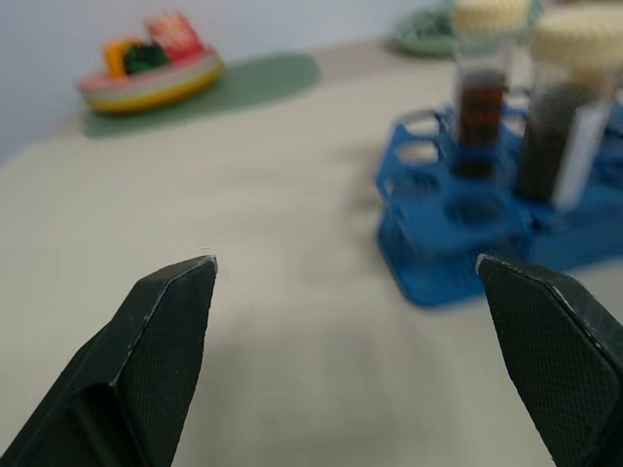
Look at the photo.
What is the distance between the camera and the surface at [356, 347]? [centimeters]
Roughly 17.6 centimeters.
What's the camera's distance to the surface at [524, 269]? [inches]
Roughly 3.3 inches.
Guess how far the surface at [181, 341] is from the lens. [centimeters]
Roughly 7.7 centimeters.
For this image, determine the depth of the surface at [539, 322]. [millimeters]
Roughly 75 millimeters.
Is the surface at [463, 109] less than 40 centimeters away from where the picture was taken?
Yes.
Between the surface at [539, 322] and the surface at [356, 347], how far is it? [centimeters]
Roughly 11.0 centimeters.
